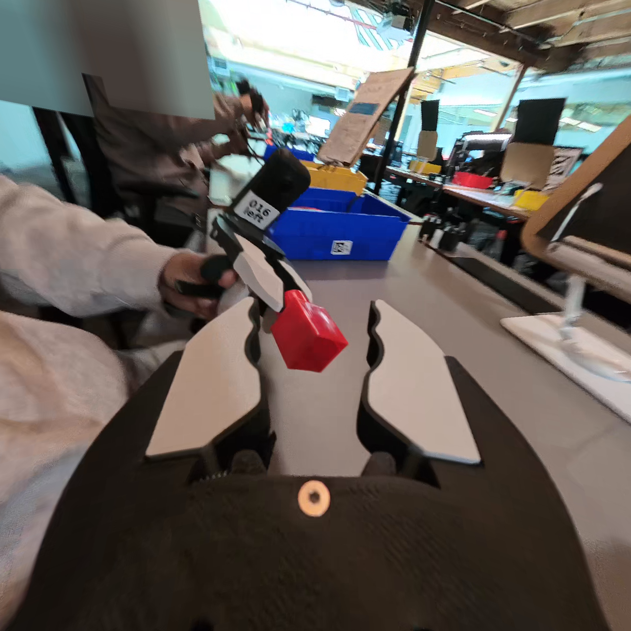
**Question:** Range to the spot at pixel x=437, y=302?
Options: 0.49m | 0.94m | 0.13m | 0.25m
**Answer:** 0.49m

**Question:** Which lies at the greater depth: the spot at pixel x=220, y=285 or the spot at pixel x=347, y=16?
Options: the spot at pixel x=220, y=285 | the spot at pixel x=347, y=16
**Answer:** the spot at pixel x=347, y=16

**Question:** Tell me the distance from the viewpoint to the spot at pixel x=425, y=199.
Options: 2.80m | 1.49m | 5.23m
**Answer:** 2.80m

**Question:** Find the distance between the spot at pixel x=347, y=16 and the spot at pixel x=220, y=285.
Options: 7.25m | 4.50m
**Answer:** 7.25m

